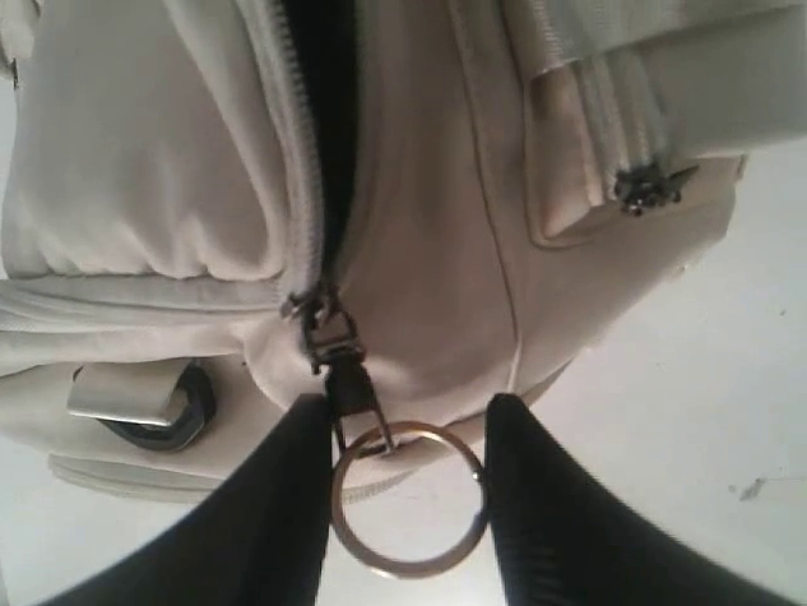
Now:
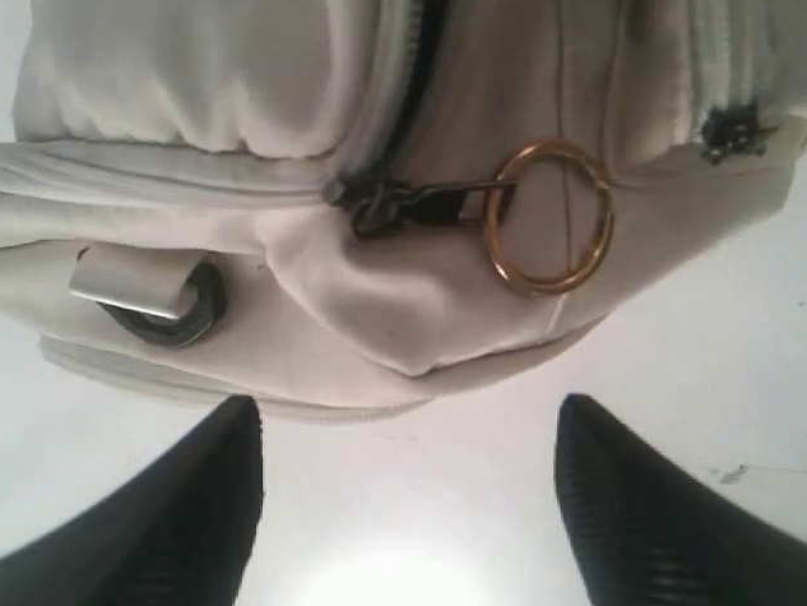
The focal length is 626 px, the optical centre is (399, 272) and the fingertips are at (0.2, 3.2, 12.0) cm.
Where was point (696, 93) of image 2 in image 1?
[600, 161]
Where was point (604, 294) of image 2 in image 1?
[558, 347]
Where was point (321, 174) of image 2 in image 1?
[273, 294]
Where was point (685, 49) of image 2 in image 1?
[582, 123]
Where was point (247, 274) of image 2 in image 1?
[233, 372]
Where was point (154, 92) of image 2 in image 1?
[122, 232]
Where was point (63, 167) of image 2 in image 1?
[50, 304]
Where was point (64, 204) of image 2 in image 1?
[54, 335]
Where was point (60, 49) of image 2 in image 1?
[34, 198]
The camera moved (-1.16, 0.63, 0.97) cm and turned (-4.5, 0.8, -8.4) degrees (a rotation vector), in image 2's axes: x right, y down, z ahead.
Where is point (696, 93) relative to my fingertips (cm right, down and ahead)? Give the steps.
In image 1: (600, 161)
Lens distortion: small
Corrected for the turn = (600, 161) rotated by (4.5, -0.8, 8.4) degrees = (611, 141)
Disparity in x = 611 - 696 = -85 px
Pixels from centre = 611 - 399 = 212 px
Depth = (focal length * move right - pixels from centre * move ahead) / disparity = (626 * (-1.16) - 212 * 0.97) / (-85) = (-726.16 - 205.64) / (-85) = -931.8 / (-85) = 11.0 cm
Right of the camera = (x - centre x) * depth / focal length = (696 - 399) * 11.0 / 626 = 5.2 cm
Down from the camera = (y - centre y) * depth / focal length = (93 - 272) * 11.0 / 626 = -3.1 cm
Offset = (right, down, depth) - fingertips = (5.2, -3.1, 11.0) - (0.2, 3.2, 12.0) = (5.0, -6.3, -1.0) cm
Between the fingers? no
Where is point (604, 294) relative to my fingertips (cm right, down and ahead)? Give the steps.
In image 1: (558, 347)
Lens distortion: small
Corrected for the turn = (558, 347) rotated by (4.5, -0.8, 8.4) degrees = (539, 319)
Disparity in x = 539 - 604 = -65 px
Pixels from centre = 539 - 399 = 140 px
Depth = (focal length * move right - pixels from centre * move ahead) / disparity = (626 * (-1.16) - 140 * 0.97) / (-65) = (-726.16 - 135.8) / (-65) = -861.96 / (-65) = 13.3 cm
Right of the camera = (x - centre x) * depth / focal length = (604 - 399) * 13.3 / 626 = 4.4 cm
Down from the camera = (y - centre y) * depth / focal length = (294 - 272) * 13.3 / 626 = 0.5 cm
Offset = (right, down, depth) - fingertips = (4.4, 0.5, 13.3) - (0.2, 3.2, 12.0) = (4.2, -2.7, 1.3) cm
Between the fingers? no
